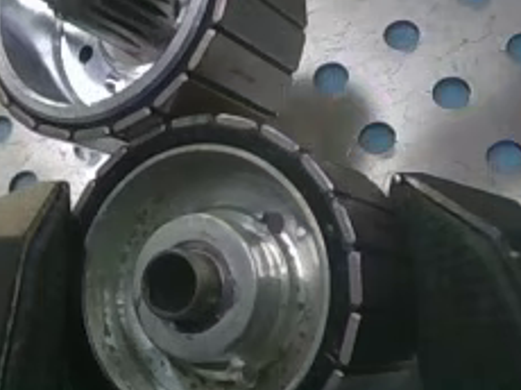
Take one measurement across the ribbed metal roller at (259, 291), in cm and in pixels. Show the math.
True span ≈ 3.7 cm
Edges: (84, 291), (404, 291)
Span in the image = 404 - 84 = 320 px
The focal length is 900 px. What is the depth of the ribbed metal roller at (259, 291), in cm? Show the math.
Depth = focal length * true span / span in the image = 900 * 3.7 / 320 = 10.4 cm
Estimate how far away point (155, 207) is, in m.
0.111
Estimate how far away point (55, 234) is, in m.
0.102
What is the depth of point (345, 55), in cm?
15.1
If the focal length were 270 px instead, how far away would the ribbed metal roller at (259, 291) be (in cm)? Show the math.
Depth = focal length * true span / span in the image = 270 * 3.7 / 320 = 3.1 cm
